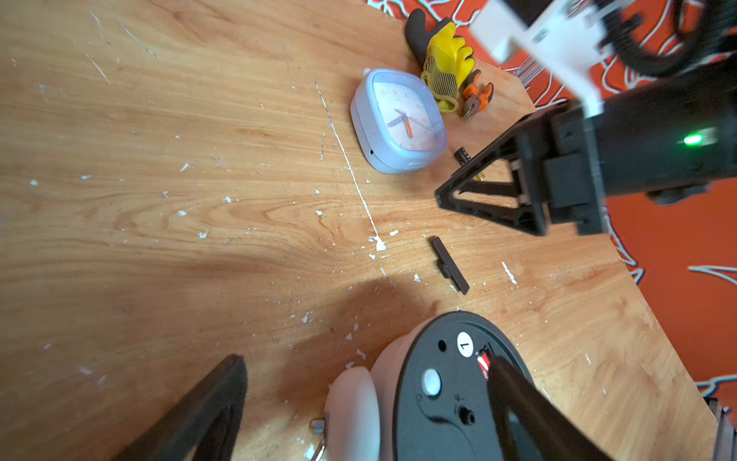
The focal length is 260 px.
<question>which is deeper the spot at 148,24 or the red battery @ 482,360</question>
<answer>the spot at 148,24</answer>
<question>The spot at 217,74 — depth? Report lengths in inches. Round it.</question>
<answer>about 8 in</answer>
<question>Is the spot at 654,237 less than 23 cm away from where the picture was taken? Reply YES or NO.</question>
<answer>NO</answer>
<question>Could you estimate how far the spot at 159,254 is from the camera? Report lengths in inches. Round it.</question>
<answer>about 6 in</answer>
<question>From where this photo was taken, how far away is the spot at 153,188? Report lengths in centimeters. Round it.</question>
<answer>about 16 cm</answer>
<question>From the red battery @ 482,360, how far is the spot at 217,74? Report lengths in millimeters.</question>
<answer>about 280 mm</answer>
